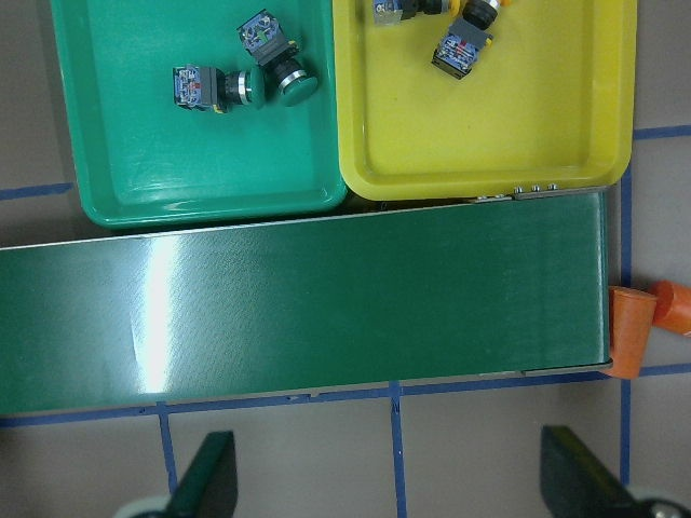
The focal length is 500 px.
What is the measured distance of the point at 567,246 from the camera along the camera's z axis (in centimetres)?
42.5

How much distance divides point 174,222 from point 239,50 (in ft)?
0.571

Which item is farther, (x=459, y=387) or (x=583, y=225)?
(x=459, y=387)

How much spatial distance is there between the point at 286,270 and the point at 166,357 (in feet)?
0.437

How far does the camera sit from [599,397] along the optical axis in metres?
0.519

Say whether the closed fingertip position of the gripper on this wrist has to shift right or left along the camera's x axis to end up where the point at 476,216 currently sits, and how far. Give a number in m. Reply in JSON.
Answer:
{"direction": "right", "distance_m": 0.096}

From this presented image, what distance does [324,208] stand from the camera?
0.469m

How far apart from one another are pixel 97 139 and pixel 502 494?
0.548m

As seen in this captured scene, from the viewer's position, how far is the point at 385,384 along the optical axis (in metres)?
0.516

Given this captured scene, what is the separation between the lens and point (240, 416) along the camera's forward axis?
0.524 meters

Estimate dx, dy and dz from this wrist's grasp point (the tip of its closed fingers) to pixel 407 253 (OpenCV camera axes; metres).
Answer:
(0.039, -0.063, 0.267)

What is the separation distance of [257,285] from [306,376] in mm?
91

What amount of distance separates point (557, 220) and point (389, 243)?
14.2cm

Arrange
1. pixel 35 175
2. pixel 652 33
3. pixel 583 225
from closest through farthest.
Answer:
pixel 583 225 < pixel 652 33 < pixel 35 175

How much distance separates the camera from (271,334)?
1.441 ft

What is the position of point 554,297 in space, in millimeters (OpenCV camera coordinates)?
(178, 33, 432)

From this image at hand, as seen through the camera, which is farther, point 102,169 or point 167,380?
point 102,169

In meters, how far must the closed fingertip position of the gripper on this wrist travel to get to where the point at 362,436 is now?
0.389

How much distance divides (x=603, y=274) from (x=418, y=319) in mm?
163

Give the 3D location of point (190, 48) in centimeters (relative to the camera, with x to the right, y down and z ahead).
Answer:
(-14.8, -19.9, 47.3)

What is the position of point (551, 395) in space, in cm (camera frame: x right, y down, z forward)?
(21.0, 14.1, 51.8)

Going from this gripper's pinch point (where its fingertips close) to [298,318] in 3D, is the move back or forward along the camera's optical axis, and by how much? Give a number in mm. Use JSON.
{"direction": "forward", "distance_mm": 277}

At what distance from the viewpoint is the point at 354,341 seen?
1.440 ft

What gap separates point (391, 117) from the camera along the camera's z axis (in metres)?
0.477

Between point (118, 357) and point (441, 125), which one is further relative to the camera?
point (441, 125)

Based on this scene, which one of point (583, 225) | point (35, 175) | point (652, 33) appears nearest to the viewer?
point (583, 225)

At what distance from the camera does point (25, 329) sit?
0.441 m
